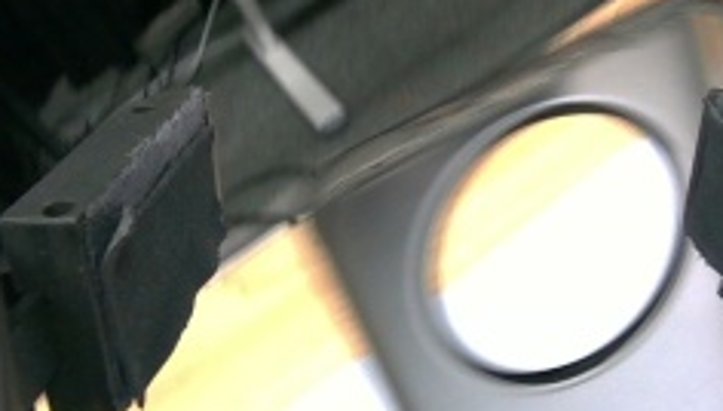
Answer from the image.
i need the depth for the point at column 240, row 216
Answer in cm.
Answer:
133.8 centimeters
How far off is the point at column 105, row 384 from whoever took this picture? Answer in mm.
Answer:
80 millimeters
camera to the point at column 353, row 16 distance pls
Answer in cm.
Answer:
164.5 centimeters
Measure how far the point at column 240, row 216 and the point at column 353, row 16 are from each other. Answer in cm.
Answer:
62.0 centimeters
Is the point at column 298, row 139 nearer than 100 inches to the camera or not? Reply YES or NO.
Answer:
YES
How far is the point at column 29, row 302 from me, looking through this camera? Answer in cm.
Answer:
7.5 centimeters
